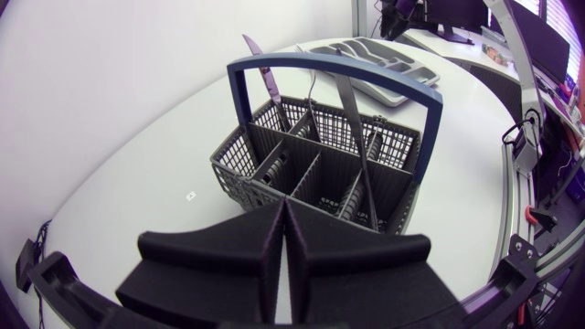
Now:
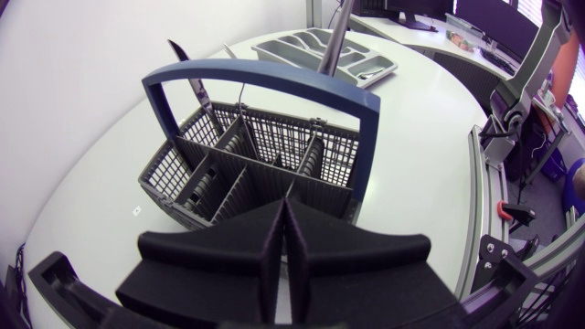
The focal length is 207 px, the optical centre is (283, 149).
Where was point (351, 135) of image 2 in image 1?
[407, 132]
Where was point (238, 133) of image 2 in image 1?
[306, 125]
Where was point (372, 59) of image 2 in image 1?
[417, 70]
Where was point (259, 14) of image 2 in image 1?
[306, 20]
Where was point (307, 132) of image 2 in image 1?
[369, 127]
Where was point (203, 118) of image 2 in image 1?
[271, 110]
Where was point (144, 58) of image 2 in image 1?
[198, 54]
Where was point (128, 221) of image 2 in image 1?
[179, 206]
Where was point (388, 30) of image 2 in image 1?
[429, 42]
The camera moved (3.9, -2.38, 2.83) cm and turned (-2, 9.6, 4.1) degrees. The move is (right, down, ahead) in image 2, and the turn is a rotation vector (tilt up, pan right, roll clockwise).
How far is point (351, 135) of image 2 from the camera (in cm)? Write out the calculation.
Match in image 1: (407, 132)
Lens distortion: too large to triangulate
Estimated depth ≈ 21.9 cm
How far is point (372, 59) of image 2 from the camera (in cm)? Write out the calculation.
Match in image 1: (417, 70)
Lens distortion: too large to triangulate
Estimated depth ≈ 52.5 cm
